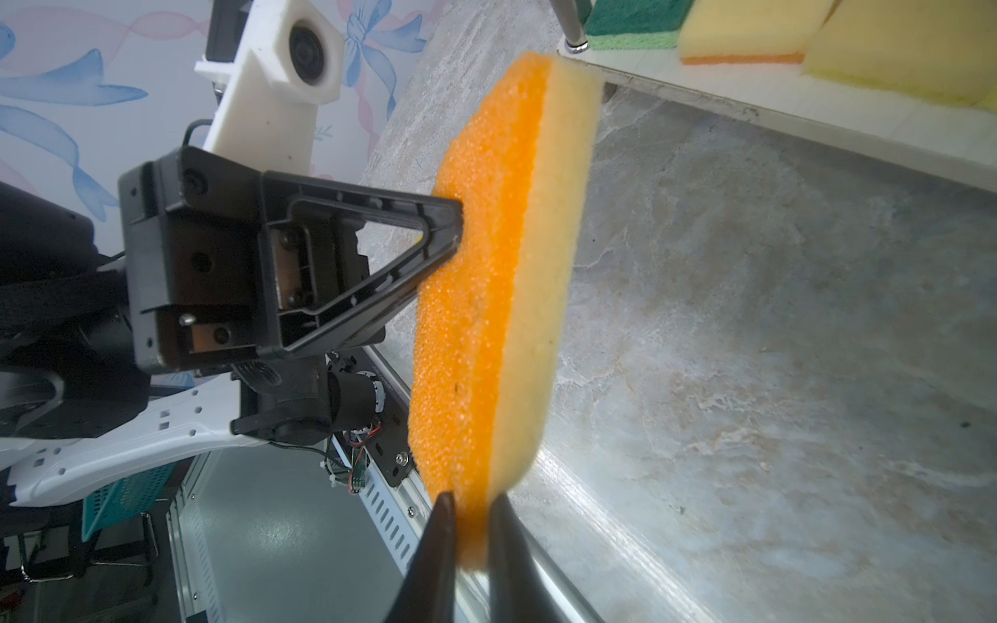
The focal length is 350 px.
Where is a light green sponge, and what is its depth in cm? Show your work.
Location: (628, 24)
Edge pixels: (585, 24), (682, 24)
Span in pixels = 682 - 585 = 97 px
Physical span ≈ 6.9 cm
Distance = focal length × physical span / span in pixels = 350 × 6.9 / 97 = 24.9 cm
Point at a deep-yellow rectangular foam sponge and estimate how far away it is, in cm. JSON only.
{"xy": [732, 31], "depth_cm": 20.4}
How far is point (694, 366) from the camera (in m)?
0.255
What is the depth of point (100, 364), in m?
0.181
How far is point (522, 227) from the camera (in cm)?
8.5
